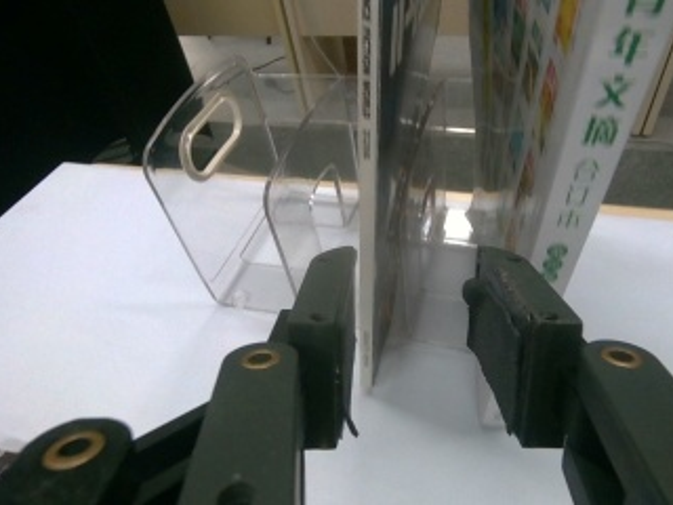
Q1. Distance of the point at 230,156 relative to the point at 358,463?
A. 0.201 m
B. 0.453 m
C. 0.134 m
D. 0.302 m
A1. D.

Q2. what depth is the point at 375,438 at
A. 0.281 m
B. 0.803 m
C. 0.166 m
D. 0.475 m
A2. A.

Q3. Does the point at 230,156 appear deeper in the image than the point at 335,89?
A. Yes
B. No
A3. A.

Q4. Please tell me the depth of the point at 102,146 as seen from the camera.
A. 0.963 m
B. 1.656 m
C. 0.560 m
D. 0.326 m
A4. B.

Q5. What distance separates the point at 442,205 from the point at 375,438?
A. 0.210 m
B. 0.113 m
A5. A.

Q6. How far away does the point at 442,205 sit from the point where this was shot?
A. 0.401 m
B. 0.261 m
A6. A.

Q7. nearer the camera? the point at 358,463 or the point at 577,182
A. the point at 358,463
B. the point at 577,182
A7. B.

